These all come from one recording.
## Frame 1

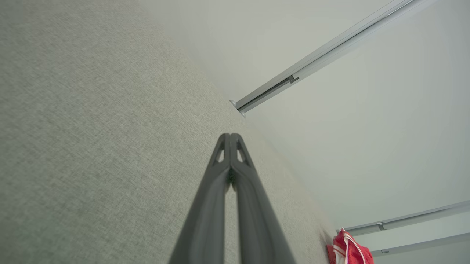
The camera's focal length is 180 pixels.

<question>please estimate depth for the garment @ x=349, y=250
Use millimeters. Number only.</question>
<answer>417</answer>
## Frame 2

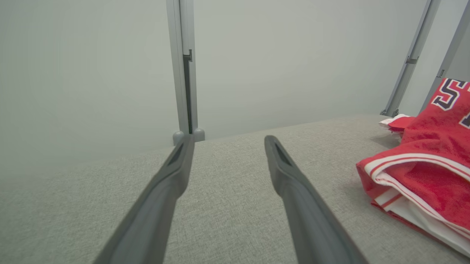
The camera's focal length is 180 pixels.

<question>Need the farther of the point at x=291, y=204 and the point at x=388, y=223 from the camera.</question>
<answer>point at x=388, y=223</answer>
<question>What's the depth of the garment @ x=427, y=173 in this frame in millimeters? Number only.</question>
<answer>196</answer>
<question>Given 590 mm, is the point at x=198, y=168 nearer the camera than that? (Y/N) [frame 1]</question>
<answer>Y</answer>
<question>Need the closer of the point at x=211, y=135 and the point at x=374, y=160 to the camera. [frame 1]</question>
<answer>point at x=211, y=135</answer>
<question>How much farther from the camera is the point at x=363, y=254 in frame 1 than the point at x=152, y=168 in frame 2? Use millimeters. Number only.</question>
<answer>133</answer>
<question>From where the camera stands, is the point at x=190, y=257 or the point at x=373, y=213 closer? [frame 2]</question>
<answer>point at x=190, y=257</answer>
